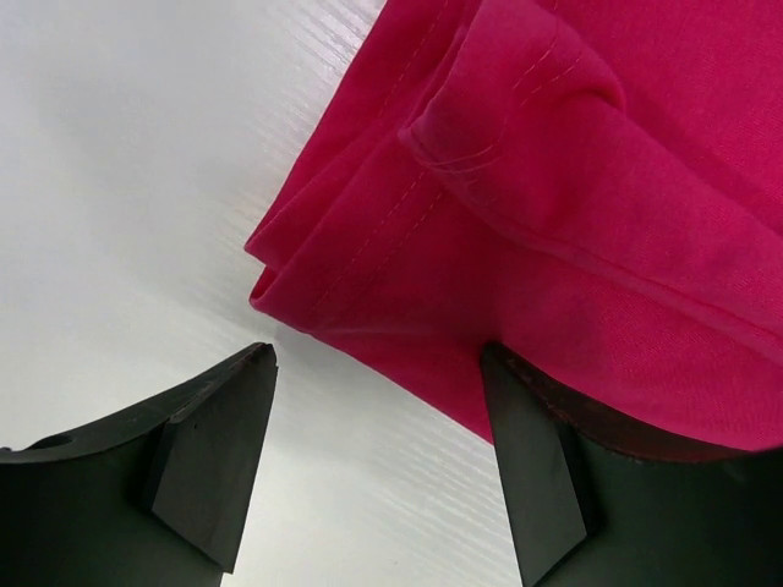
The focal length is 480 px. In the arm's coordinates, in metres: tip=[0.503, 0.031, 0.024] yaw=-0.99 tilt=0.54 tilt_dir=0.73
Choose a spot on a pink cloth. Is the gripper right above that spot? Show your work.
Pink cloth: at (545, 177)
Spot straight below the gripper: (376, 352)
Gap right in the image ≈ 0.045 m
Gap up in the image ≈ 0.054 m
Image right, in the arm's axes = (cos(yaw), sin(yaw)) = (cos(-0.99), sin(-0.99)) = (0.549, -0.836)
Image up, in the arm's axes = (-sin(yaw), cos(yaw)) = (0.836, 0.549)
Move = gap right × image right + gap up × image up = 0.045 × (0.549, -0.836) + 0.054 × (0.836, 0.549) = (0.070, -0.008) m
New position = tip + move = (0.503, 0.031) + (0.070, -0.008) = (0.573, 0.023) m
Distance to move = √(0.070² + (-0.008)²) = 0.070 m
Lined up (within 0.02 m)? 0.070 ≥ 0.02, so no
